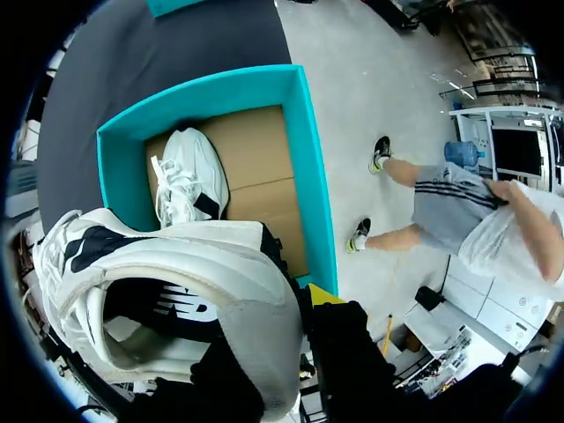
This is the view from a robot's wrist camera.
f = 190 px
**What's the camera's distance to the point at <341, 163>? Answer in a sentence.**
The point at <341, 163> appears at a camera distance of 1.17 m.

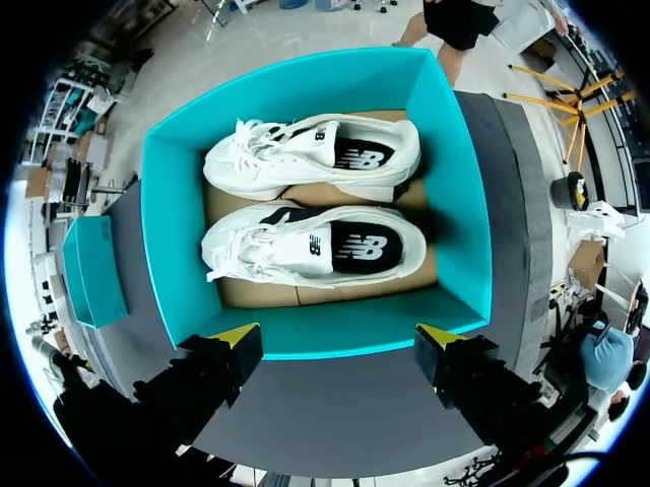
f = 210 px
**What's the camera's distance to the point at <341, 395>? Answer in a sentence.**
The point at <341, 395> appears at a camera distance of 0.34 m.

